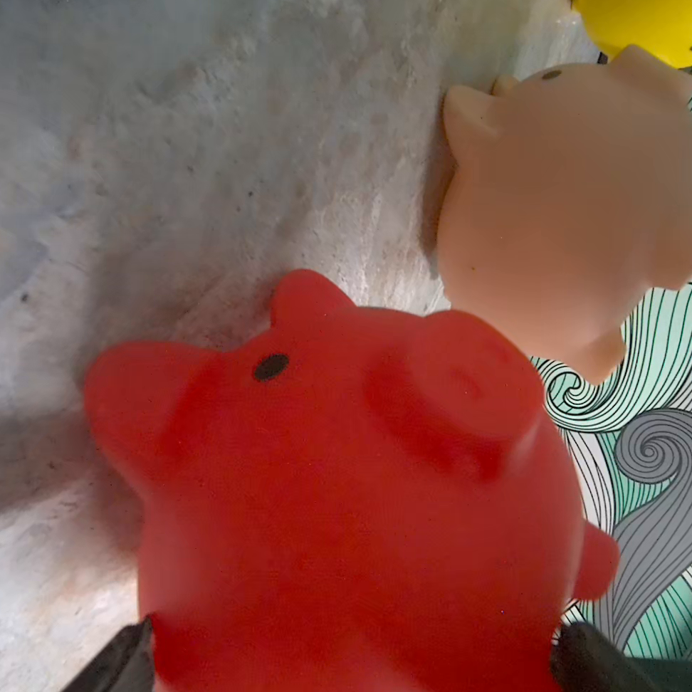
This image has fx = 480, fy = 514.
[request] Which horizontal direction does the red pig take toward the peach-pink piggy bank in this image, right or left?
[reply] right
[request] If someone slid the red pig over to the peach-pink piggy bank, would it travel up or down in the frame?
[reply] up
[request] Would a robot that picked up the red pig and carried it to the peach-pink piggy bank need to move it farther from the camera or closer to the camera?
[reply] farther
